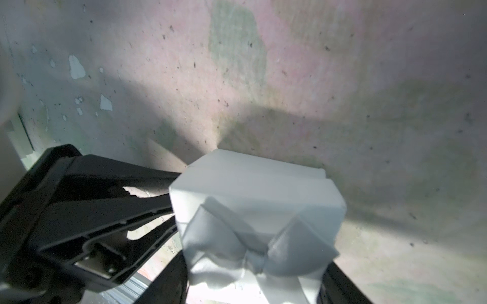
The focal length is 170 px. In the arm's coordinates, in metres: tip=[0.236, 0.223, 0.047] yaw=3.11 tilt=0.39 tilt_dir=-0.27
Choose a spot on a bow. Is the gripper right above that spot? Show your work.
Bow: at (212, 248)
Spot straight below the gripper: (265, 213)
Gap right in the picture ~ -0.007 m
Gap up in the picture ~ 0.024 m (as if seen from straight overhead; perspective puts the point's pixel below the landing spot)
Picture right, in the arm's axes = (cos(yaw), sin(yaw)) = (cos(3.11), sin(3.11)) = (-1.000, 0.032)
Picture up, in the arm's axes = (-sin(yaw), cos(yaw)) = (-0.032, -1.000)
Move = gap right * picture right + gap up * picture up = -0.007 * (-1.000, 0.032) + 0.024 * (-0.032, -1.000) = (0.006, -0.024) m
Goal = tip + move = (0.236, 0.223) + (0.006, -0.024) = (0.242, 0.199) m
Length of the move = sqrt(0.006**2 + (-0.024)**2) = 0.025 m
Lined up (within 0.02 m)? 0.025 >= 0.02, so no
